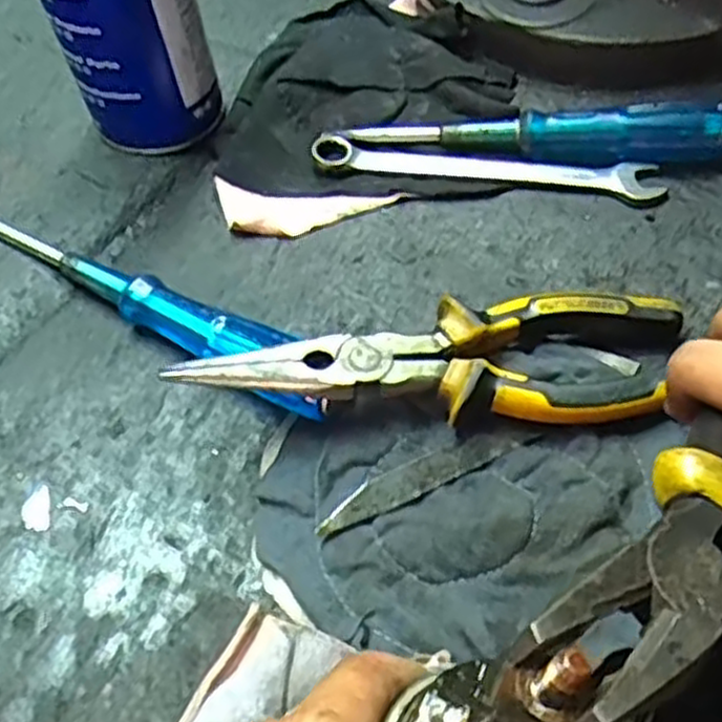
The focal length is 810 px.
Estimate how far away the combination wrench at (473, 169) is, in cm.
39.1
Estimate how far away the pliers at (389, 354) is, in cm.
30.9
